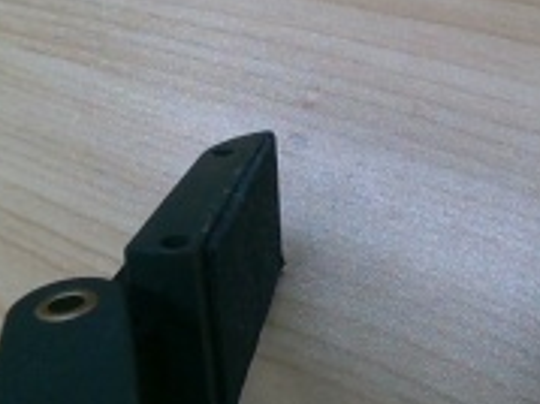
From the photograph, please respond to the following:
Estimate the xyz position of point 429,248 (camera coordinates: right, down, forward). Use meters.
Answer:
(0.027, 0.008, 0.109)

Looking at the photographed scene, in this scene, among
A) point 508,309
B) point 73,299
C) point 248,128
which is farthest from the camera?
point 248,128

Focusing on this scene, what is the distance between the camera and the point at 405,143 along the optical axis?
0.118m

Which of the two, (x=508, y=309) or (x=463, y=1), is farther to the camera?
(x=463, y=1)

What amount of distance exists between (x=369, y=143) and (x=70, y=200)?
2.13 inches

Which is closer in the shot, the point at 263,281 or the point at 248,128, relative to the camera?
the point at 263,281

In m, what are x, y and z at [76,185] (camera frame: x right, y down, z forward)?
(-0.034, -0.003, 0.127)

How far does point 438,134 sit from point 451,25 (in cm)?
2.6

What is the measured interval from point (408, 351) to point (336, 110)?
4.7 centimetres

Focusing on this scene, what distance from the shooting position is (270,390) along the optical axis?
4.10 inches

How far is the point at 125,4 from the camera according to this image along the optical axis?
0.144 metres

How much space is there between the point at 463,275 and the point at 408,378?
0.019 meters

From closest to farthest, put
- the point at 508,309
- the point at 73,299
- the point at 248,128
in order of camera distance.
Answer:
the point at 73,299 < the point at 508,309 < the point at 248,128

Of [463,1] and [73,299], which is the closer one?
[73,299]

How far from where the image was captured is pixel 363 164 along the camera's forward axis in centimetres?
11.8

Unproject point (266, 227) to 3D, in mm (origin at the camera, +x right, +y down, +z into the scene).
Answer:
(0, 3, 91)

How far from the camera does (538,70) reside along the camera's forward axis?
0.120 m

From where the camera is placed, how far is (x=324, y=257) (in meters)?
0.112

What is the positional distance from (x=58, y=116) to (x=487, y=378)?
0.092 m

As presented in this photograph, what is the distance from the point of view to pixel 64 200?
126mm

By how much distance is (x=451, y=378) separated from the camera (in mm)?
99

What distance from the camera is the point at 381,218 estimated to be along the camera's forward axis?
0.371 feet

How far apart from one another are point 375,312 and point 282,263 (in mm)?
18
